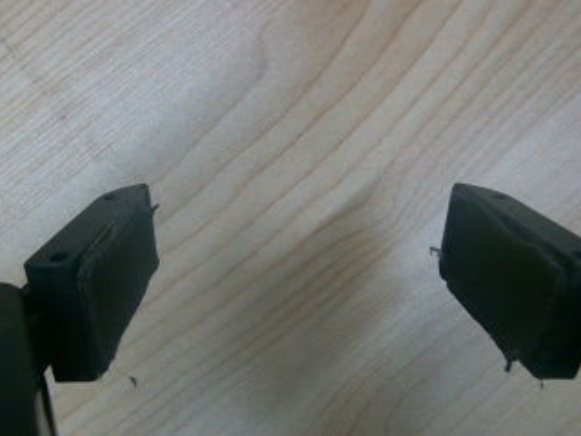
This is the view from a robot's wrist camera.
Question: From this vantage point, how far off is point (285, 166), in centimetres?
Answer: About 13.2 centimetres.

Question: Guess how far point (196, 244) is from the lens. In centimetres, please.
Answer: Around 12.9 centimetres.

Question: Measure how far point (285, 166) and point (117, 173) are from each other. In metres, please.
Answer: 0.056 metres

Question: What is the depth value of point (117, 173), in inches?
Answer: Maybe 5.0 inches.

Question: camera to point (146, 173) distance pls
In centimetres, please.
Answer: Approximately 12.9 centimetres.

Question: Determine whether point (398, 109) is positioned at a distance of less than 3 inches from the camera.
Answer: No.

